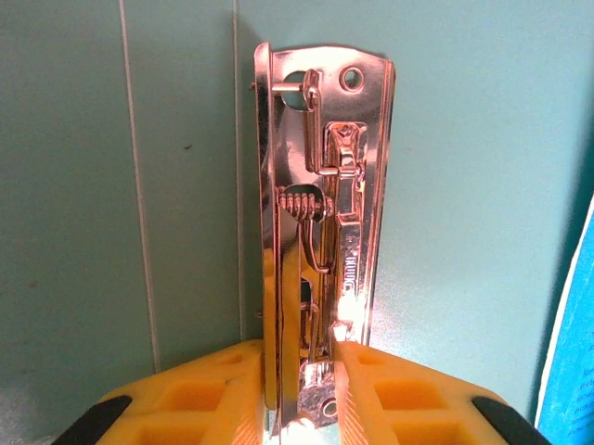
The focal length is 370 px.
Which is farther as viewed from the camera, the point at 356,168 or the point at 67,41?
the point at 356,168

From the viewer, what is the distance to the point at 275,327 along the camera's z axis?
0.275 feet

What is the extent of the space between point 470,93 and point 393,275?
54 mm

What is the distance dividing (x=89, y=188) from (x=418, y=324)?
0.095 metres

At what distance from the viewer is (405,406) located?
0.072 meters

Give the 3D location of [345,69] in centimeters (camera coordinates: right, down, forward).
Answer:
(1.1, -3.3, 7.8)

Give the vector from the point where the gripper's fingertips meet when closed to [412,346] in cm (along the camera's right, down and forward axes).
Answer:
(3.5, 0.3, 1.9)

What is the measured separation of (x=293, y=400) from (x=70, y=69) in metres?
0.083

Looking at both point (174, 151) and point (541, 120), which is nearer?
point (174, 151)

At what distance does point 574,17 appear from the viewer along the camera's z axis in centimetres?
10.6

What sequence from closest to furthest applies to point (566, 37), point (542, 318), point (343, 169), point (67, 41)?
point (67, 41) → point (343, 169) → point (566, 37) → point (542, 318)

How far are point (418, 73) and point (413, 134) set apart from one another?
0.015 meters

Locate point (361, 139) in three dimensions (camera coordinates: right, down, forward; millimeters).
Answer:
(15, -19, 82)

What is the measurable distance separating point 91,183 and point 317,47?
53 millimetres

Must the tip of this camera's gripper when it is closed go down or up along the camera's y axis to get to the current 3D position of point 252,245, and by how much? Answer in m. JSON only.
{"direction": "up", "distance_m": 0.029}

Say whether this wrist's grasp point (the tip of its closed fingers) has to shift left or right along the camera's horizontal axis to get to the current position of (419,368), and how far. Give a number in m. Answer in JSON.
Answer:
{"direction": "right", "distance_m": 0.024}

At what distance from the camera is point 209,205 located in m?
0.080

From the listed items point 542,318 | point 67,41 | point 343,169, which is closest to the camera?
point 67,41

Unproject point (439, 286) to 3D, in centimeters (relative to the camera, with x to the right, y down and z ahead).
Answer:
(4.4, 1.9, 11.1)

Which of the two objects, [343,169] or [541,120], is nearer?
[343,169]

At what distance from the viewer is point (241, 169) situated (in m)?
0.081

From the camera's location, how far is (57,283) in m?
0.071

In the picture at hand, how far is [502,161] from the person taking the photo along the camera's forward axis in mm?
108

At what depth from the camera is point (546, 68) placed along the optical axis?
0.107m

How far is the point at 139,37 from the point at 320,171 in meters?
0.043

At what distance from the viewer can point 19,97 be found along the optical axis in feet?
0.201

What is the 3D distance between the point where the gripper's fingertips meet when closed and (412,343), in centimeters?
3.9
